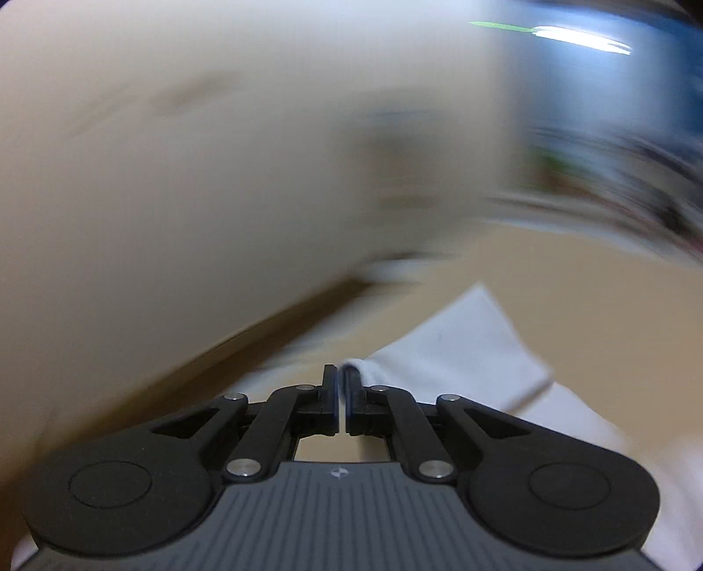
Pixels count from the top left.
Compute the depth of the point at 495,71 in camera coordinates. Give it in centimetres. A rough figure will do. Depth: 138 centimetres.
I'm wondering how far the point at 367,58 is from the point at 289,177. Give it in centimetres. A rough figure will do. approx 68 centimetres
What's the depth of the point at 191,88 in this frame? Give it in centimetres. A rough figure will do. Roughly 82 centimetres.
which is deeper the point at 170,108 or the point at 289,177 The point at 289,177 is further.
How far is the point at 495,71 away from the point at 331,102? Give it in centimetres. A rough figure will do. Roughly 105 centimetres.
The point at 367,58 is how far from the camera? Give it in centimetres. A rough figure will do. Its depth is about 117 centimetres.
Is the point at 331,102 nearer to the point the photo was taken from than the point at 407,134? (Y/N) Y
